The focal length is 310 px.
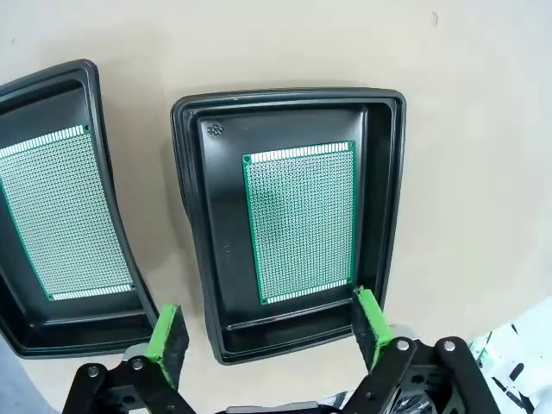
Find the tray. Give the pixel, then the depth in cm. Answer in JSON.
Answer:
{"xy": [95, 95], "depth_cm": 12.7}

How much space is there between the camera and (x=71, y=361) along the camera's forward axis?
214 mm

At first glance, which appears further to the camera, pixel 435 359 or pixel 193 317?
pixel 193 317

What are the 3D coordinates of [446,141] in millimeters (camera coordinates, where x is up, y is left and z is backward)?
(59, -146, -234)

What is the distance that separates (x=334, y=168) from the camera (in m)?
0.214

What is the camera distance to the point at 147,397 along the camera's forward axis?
7.8 cm

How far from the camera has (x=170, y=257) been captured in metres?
0.205

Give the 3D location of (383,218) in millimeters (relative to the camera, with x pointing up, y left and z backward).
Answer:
(-6, -77, -212)

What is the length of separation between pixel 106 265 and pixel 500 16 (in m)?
0.406

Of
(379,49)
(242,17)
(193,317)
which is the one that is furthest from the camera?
(193,317)

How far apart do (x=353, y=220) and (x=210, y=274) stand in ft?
0.377

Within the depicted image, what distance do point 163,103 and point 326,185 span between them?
0.122m

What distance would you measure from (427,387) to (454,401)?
19 mm

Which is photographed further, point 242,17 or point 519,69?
point 519,69

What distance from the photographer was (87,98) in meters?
0.127

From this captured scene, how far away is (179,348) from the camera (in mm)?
122

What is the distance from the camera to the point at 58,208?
0.169 meters

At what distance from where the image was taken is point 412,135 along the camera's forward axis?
22.2 cm
